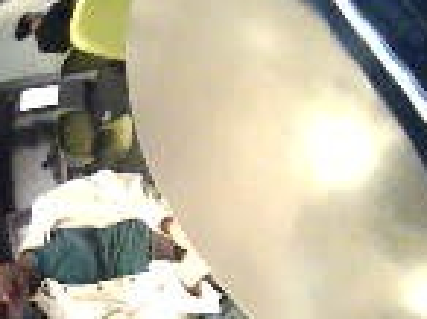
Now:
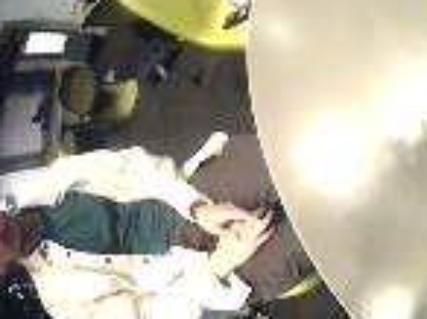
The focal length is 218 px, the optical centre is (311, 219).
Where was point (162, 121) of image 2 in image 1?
hidden
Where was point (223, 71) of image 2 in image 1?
hidden
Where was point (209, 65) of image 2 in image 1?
hidden
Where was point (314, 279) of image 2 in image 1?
hidden
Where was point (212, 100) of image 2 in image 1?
hidden
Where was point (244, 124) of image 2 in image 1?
hidden
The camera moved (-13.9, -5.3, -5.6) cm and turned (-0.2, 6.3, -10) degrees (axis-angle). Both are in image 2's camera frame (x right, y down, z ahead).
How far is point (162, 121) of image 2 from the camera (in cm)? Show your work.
Same point in image 1: hidden, so can't triangulate
Depth ~ 147.0 cm
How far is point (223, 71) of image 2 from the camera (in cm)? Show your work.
Same point in image 1: hidden, so can't triangulate
Depth ~ 114.0 cm
